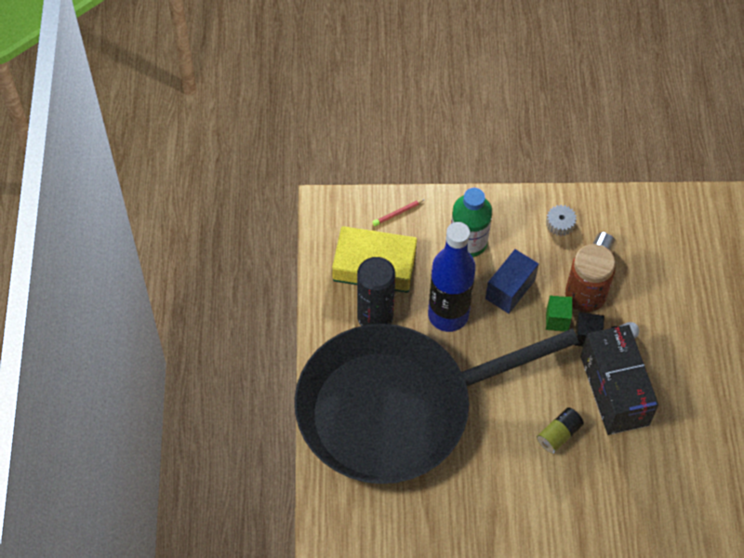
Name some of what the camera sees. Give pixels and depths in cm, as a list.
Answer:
- jar (591, 277): 204.1 cm
- pan (392, 400): 205.4 cm

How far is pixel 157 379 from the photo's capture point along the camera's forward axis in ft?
8.750

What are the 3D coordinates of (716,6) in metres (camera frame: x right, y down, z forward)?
(0.760, -0.600, 3.230)

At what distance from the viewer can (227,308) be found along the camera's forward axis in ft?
9.359

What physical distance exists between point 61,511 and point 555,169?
5.065ft

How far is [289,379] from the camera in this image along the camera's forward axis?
9.119 ft

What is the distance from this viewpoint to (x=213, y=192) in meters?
2.982

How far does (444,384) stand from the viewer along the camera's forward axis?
2058mm

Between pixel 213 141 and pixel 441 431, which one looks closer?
pixel 441 431

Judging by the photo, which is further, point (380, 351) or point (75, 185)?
point (380, 351)

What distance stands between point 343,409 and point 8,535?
2.135ft

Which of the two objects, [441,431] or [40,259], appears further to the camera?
[441,431]

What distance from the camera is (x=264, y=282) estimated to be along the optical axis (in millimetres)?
2882

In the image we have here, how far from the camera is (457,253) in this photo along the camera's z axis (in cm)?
194.4

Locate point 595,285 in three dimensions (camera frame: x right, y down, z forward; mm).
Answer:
(314, 10, 2055)

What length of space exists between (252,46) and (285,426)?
2.937ft

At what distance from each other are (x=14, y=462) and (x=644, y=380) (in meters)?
0.884

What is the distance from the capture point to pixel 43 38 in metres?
1.761
